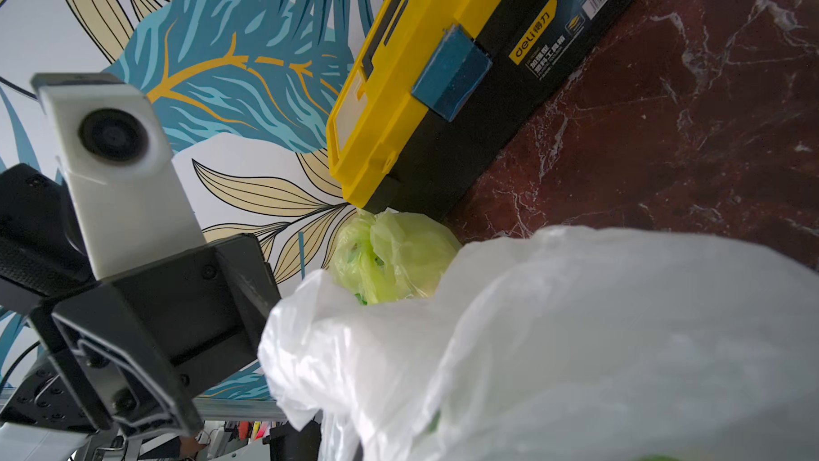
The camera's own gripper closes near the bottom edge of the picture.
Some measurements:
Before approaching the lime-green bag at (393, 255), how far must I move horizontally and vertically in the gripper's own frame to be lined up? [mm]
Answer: 1mm to the right and 53mm down
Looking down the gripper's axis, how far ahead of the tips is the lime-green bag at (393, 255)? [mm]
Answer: 244mm
